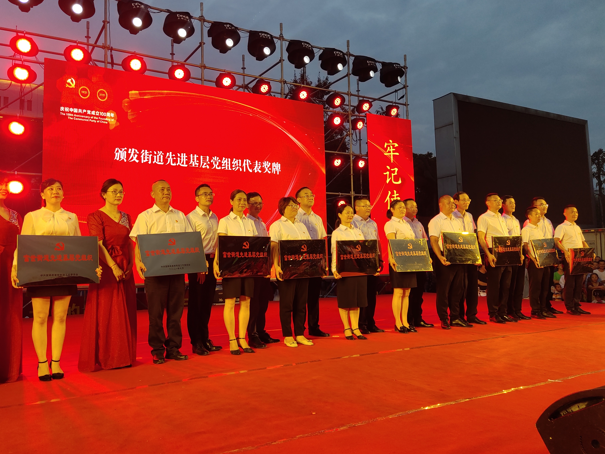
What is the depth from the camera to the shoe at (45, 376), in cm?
390.4
